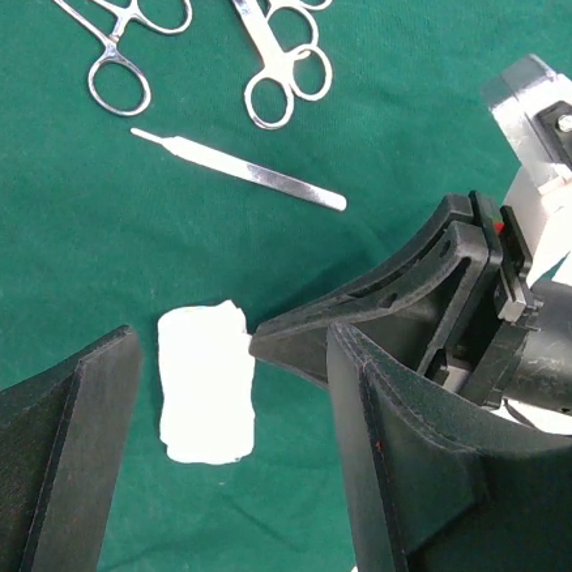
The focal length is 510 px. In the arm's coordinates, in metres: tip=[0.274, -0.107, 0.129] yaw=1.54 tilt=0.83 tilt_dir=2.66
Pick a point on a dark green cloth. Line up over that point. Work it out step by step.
Dark green cloth: at (0, 205)
Spot straight below the gripper: (142, 279)
Gap right in the picture ≈ -0.060 m
Gap up in the picture ≈ 0.036 m
Picture right, in the arm's axes = (cos(yaw), sin(yaw)) = (cos(1.54), sin(1.54)) = (0.031, 1.000)
Picture up, in the arm's axes = (-sin(yaw), cos(yaw)) = (-1.000, 0.031)
Move = gap right * picture right + gap up * picture up = -0.060 * (0.031, 1.000) + 0.036 * (-1.000, 0.031) = (-0.038, -0.059) m
Target = tip + move = (0.274, -0.107) + (-0.038, -0.059) = (0.236, -0.166) m
Distance to move = sqrt((-0.038)^2 + (-0.059)^2) = 0.070 m
Lined up to begin with (within 0.02 m)? 0.070 >= 0.02, so no
